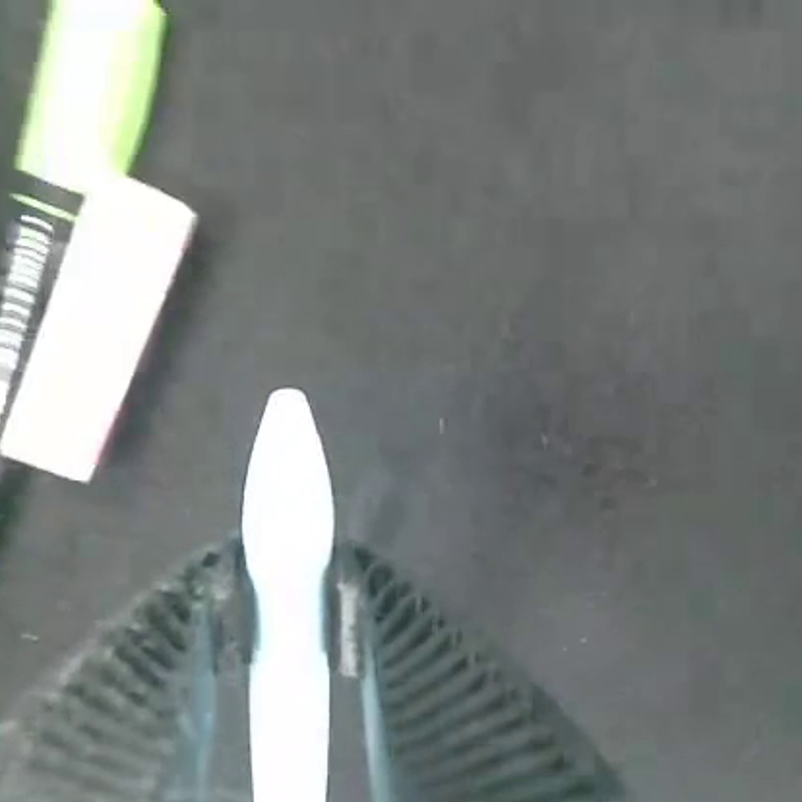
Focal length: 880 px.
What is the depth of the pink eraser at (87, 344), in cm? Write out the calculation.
True size: about 6.2 cm
Endpoints: (38, 467), (150, 187)
Size in the image = sqrt((150 - 38)^2 + (467 - 187)^2) = 302 px
Depth = focal length * true size / size in the image = 880 * 6.2 / 302 = 18.1 cm
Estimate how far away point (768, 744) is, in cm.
23.4
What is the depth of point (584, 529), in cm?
21.4
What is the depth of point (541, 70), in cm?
18.6
